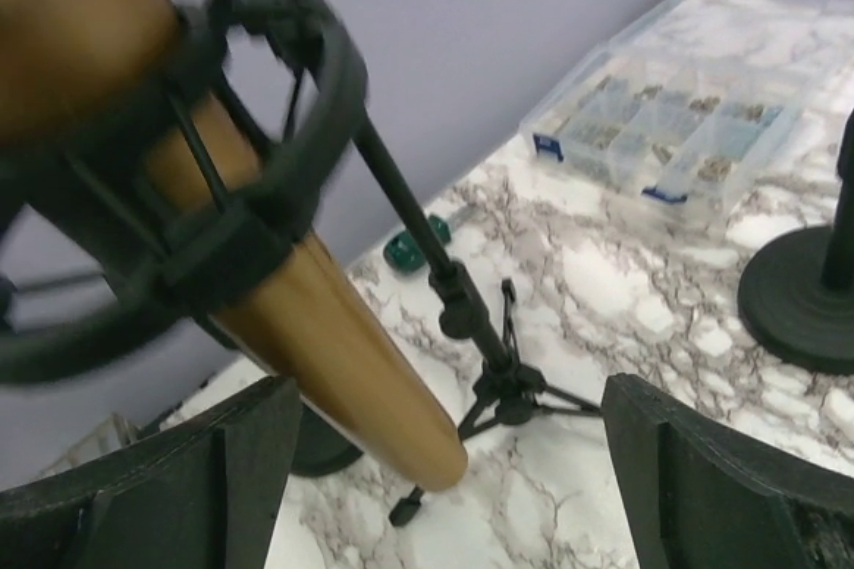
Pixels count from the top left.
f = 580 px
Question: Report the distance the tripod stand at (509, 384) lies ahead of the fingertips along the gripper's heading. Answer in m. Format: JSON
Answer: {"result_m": 0.105}

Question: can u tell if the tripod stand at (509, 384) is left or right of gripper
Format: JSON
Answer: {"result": "right"}

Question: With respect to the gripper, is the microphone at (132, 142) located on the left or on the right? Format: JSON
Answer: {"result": "left"}

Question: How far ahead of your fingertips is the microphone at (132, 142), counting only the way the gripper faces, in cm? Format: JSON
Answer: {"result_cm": 2.6}

